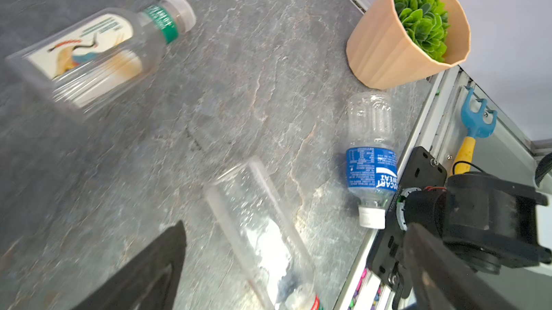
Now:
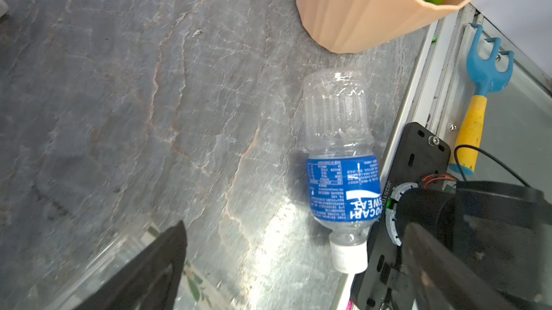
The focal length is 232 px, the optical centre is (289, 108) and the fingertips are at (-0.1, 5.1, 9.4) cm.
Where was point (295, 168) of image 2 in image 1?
[336, 158]
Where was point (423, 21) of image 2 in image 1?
[429, 71]
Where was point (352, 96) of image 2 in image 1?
[383, 110]
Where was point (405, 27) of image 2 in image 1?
[417, 74]
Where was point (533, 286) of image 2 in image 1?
[484, 221]
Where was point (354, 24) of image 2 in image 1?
[387, 67]
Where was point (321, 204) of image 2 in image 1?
[358, 175]
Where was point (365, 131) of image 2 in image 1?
[390, 133]
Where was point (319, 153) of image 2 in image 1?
[359, 143]
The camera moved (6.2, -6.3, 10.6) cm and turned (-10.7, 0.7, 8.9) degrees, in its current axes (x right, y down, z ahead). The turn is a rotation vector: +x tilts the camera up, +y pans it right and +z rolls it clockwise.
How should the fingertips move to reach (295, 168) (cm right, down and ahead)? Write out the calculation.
Match in image 1: (336, 158)
Lens distortion: small
Corrected for the turn = (336, 158) rotated by (10.7, -0.7, -8.9) degrees = (336, 107)
Parallax in y = 107 - 168 = -61 px
Pixels from centre = 107 - 108 = -1 px
Depth = (focal length * move down - pixels from centre * move ahead) / parallax = (232 * (-6.3) - (-1) * 10.6) / (-61) = (-1461.6 - (-10.6)) / (-61) = -1451 / (-61) = 23.8 cm
Right of the camera ~ 0.7 cm
Down from the camera ~ 5.8 cm
From the fingertips = (right, down, depth) - fingertips = (0.7, 5.8, 23.8) - (-0.1, 5.1, 9.4) = (0.8, 0.7, 14.4) cm
Would closing now pinch that exact spot? no
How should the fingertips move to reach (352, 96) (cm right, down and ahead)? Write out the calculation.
Match in image 1: (383, 110)
Lens distortion: small
Corrected for the turn = (383, 110) rotated by (10.7, -0.7, -8.9) degrees = (377, 52)
Parallax in y = 52 - 96 = -44 px
Pixels from centre = 52 - 108 = -56 px
Depth = (focal length * move down - pixels from centre * move ahead) / parallax = (232 * (-6.3) - (-56) * 10.6) / (-44) = (-1461.6 - (-593.6)) / (-44) = -868 / (-44) = 19.7 cm
Right of the camera = (x - centre x) * depth / focal length = (352 - 289) * 19.7 / 232 = 5.3 cm
Down from the camera = (y - centre y) * depth / focal length = (96 - 108) * 19.7 / 232 = -1.0 cm
From the fingertips = (right, down, depth) - fingertips = (5.3, -1.0, 19.7) - (-0.1, 5.1, 9.4) = (5.4, -6.1, 10.3) cm
Would closing now pinch that exact spot? no
